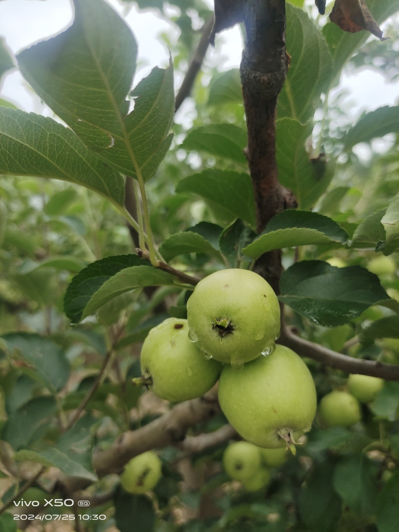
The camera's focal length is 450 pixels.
1. Let's figure out how wide the green apple near (269, 398) is.
Options: 8.8 centimeters | 4.9 centimeters | 15.7 centimeters | 2.7 centimeters
4.9 centimeters
